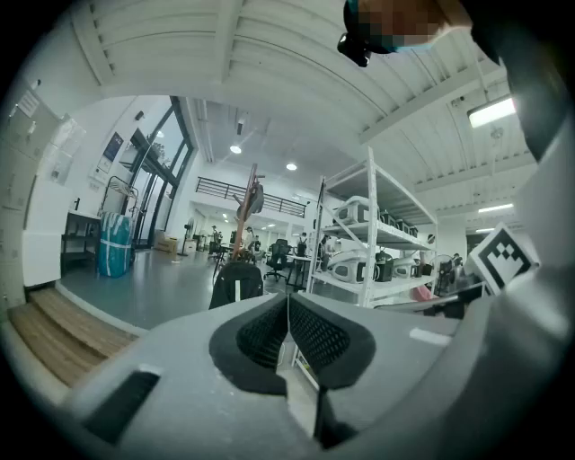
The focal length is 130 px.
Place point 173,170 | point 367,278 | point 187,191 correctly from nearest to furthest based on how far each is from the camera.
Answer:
point 367,278
point 173,170
point 187,191

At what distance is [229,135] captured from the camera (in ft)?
14.762

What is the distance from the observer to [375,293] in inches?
27.81

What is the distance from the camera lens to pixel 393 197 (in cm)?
114.8

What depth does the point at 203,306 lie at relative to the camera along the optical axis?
1466 millimetres

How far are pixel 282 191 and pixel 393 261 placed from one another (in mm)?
6221

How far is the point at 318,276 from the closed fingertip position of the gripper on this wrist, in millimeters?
1097

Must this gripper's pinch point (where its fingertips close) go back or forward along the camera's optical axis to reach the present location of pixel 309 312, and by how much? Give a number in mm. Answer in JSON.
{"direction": "back", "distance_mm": 30}

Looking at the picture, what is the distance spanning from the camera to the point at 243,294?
65.2cm

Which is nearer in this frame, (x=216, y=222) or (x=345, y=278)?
(x=345, y=278)

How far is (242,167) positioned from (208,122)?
2.764m

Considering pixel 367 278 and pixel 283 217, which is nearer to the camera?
pixel 367 278

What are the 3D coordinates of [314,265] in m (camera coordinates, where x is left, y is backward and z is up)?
(-0.247, -1.195, -0.346)

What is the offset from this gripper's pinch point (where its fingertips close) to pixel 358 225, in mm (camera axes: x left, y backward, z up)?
(-473, -749, 63)

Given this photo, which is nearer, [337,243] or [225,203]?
[337,243]

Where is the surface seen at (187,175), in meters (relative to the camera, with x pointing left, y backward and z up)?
(4.026, -4.548, 2.083)

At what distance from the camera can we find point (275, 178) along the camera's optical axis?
6.790 metres

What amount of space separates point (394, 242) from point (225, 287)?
1.415 m

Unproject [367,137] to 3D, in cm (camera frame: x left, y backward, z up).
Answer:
(-108.0, -148.2, 120.9)

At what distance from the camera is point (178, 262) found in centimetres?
300.2

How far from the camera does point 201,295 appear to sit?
69.15 inches

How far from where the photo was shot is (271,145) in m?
4.959

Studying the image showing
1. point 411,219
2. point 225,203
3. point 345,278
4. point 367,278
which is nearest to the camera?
point 367,278

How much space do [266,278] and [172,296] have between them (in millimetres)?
2314

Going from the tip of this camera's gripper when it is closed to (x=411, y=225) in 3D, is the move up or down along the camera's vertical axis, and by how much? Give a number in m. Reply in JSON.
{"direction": "up", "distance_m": 0.080}

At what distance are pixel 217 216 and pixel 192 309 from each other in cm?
538.5

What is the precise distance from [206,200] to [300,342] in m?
6.866
